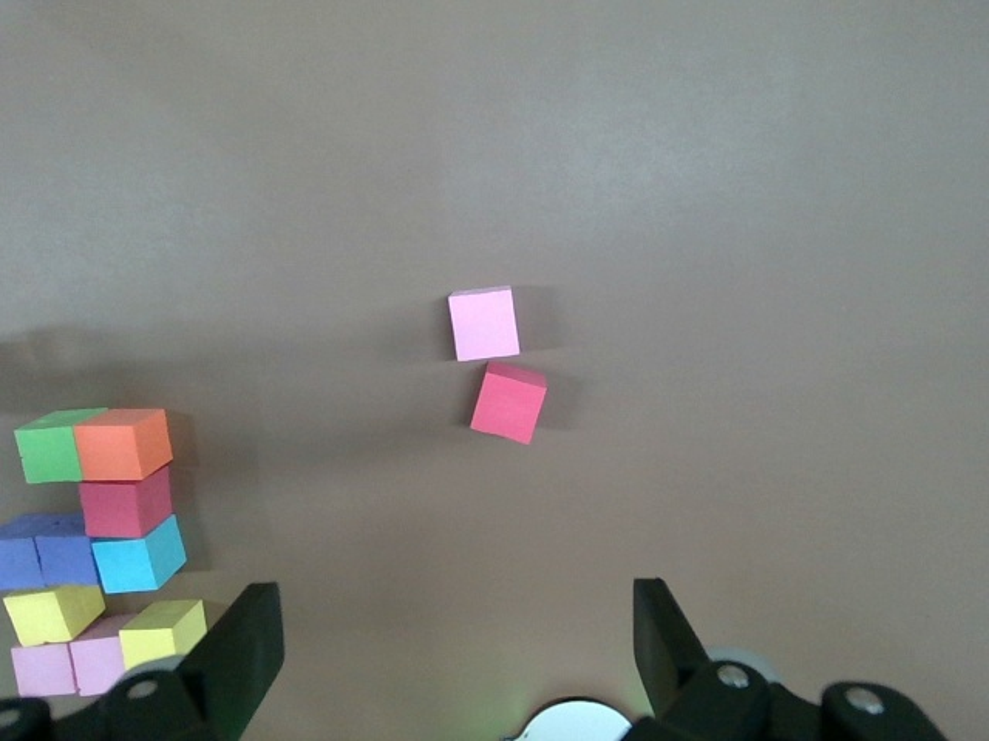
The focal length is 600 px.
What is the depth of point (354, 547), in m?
0.681
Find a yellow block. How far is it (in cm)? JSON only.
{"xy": [170, 625], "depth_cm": 65.1}
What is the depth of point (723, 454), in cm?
63.8
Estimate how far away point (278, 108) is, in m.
0.576
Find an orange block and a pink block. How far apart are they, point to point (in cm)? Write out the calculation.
Orange block: at (121, 443), depth ≈ 59.8 cm
Pink block: at (513, 392), depth ≈ 57.4 cm
Gap across the image ≈ 39.9 cm
Depth gap = 59.8 - 57.4 = 2.4 cm
Distance = √(gap across the image² + depth gap²) = √(39.9² + 2.4²) = 40.0 cm
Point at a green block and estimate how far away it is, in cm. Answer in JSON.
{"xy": [47, 440], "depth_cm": 60.1}
